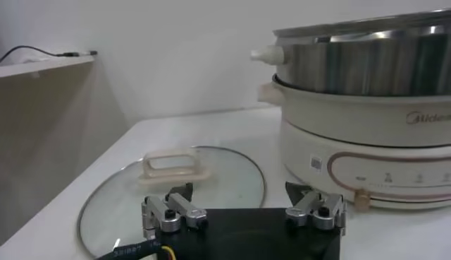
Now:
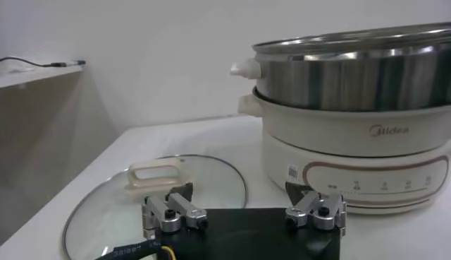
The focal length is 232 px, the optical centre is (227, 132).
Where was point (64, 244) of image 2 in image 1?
[79, 233]
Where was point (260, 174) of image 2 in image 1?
[278, 166]
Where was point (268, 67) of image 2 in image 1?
[292, 51]
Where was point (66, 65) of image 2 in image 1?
[79, 55]
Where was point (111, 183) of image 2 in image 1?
[125, 173]
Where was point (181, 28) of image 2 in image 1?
[194, 17]
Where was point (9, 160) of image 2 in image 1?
[22, 150]
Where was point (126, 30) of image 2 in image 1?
[138, 19]
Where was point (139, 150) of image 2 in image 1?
[151, 141]
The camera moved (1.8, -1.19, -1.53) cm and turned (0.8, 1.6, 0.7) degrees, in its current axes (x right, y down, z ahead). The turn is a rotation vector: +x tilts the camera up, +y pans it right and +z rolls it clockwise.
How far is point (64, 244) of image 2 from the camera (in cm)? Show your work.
In image 1: (79, 233)
Lens distortion: small
With the camera's turn undone = (79, 233) rotated by (-0.8, -1.6, -0.7) degrees = (70, 241)
Parallax in x = 70 − 64 = 6 px, too small to triangulate
Depth ≈ 30.8 cm
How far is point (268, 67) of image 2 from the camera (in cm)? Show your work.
In image 1: (292, 51)
Lens distortion: small
With the camera's turn undone = (292, 51) rotated by (-0.8, -1.6, -0.7) degrees = (284, 54)
Parallax in x = 284 − 268 = 16 px
Pixels from centre = 284 − 227 = 57 px
Depth = (focal length × move right − pixels from centre × move ahead) / parallax = (232 × 1.8 − 57 × (-1.53)) / 16 = (417.6 − (-87.21)) / 16 = 504.81 / 16 = 31.6 cm
